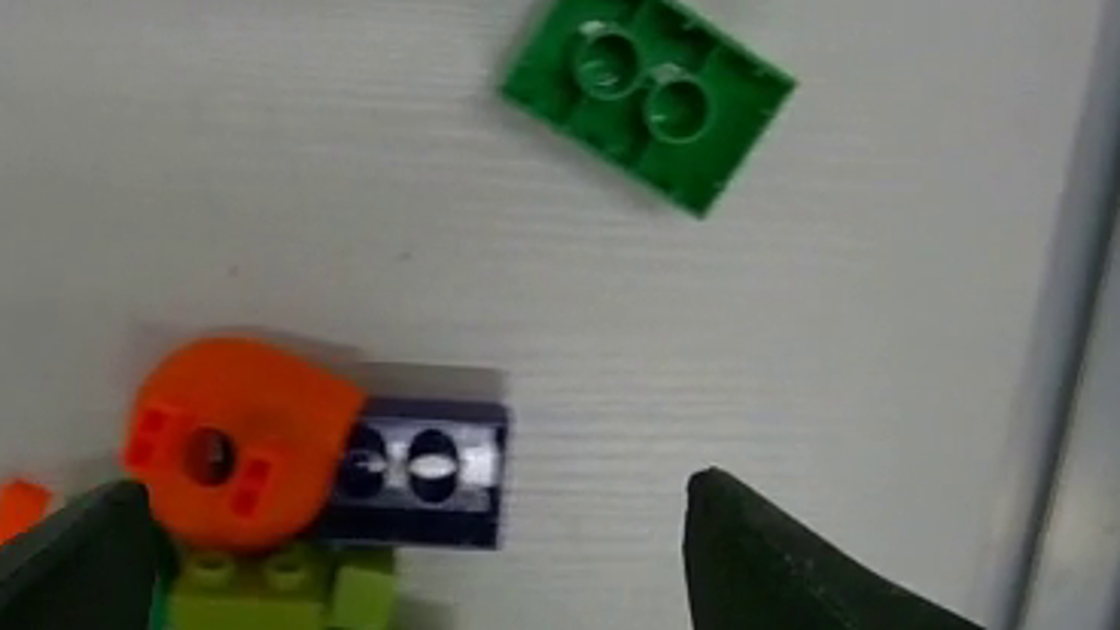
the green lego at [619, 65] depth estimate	0.23 metres
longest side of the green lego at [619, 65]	0.05 metres
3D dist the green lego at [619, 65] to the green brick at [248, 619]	0.13 metres
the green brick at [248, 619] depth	0.25 metres
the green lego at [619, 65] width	0.03 metres
